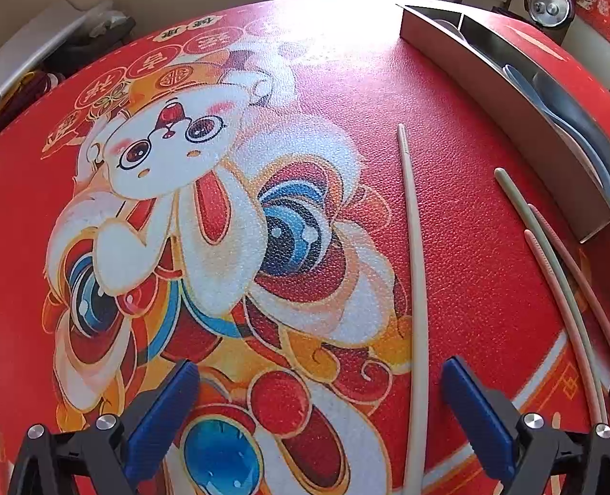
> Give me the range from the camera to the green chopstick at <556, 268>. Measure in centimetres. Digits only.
11.8
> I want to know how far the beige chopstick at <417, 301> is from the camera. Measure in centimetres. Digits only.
11.8
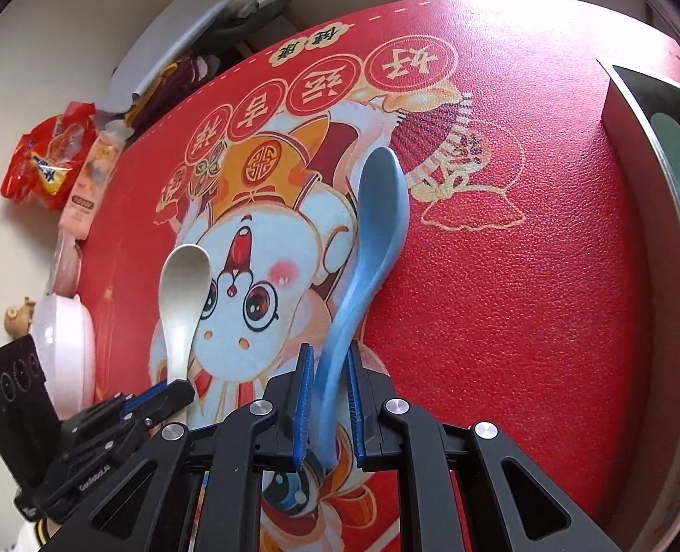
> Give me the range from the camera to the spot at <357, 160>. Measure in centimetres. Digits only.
15.6
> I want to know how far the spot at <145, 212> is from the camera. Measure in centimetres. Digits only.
28.5
